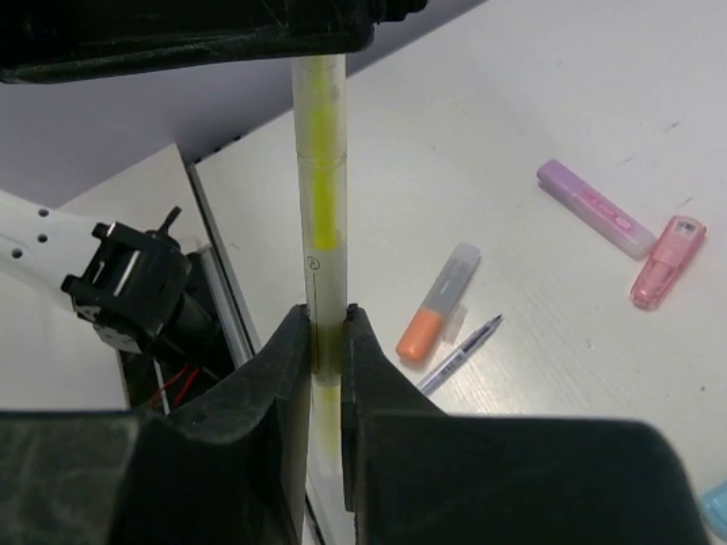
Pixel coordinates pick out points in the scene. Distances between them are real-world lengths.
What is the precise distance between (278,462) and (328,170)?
61mm

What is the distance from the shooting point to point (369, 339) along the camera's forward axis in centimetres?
11.8

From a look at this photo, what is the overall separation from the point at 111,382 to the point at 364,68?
1.521 feet

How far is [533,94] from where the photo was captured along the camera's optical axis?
1.824ft

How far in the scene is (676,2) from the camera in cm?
56.9

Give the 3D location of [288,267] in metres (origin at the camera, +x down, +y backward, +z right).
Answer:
(-0.005, -0.531, -0.076)

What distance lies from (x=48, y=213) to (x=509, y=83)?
1.526ft

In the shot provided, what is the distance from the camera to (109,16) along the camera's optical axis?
94mm

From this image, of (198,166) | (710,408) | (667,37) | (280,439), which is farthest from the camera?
(198,166)

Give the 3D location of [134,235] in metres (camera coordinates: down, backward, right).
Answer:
(-0.029, -0.404, -0.176)

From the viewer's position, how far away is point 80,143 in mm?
632

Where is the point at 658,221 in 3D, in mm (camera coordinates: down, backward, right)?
(-43, -446, 246)

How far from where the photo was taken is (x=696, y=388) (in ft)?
1.231

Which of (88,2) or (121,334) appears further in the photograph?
(121,334)

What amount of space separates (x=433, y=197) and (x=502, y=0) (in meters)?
0.311

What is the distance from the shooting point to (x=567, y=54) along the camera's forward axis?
0.571 meters

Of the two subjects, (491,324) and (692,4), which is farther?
(692,4)

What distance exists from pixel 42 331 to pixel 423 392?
0.434 m

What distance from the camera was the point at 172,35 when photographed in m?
0.091

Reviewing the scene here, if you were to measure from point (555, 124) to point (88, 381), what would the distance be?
0.533m

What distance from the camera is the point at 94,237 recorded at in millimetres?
392

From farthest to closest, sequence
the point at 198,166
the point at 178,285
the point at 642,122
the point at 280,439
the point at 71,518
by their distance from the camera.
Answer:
the point at 198,166, the point at 642,122, the point at 178,285, the point at 280,439, the point at 71,518

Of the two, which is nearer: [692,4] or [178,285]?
[178,285]
